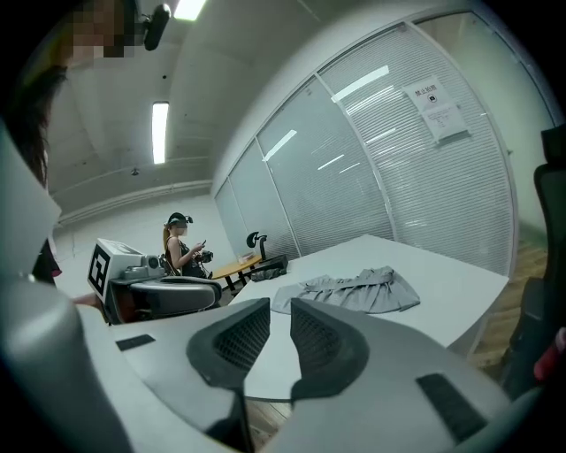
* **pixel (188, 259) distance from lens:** 46 inches
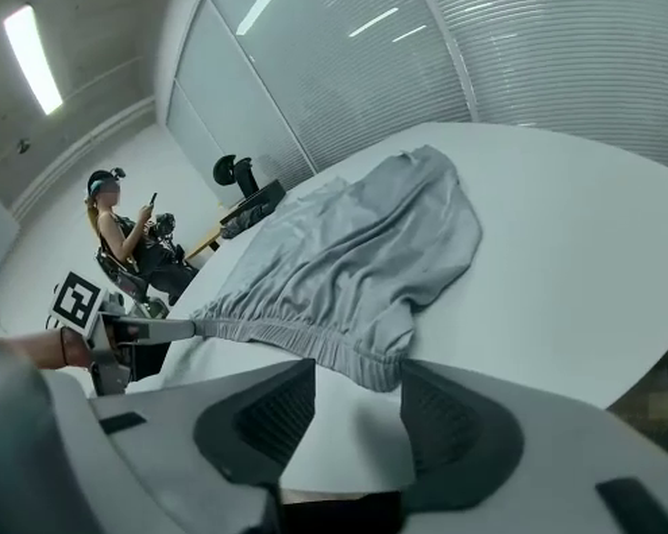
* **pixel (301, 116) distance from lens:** 44 inches
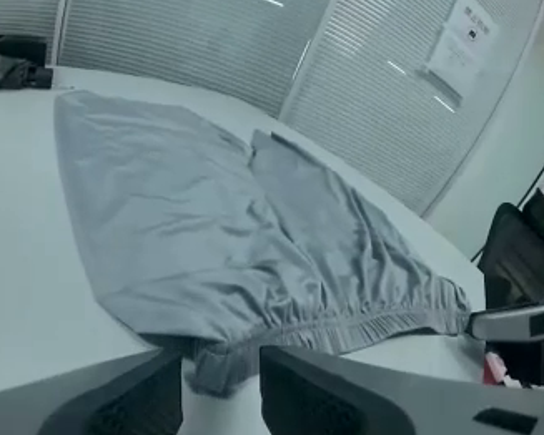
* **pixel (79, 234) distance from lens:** 5 inches
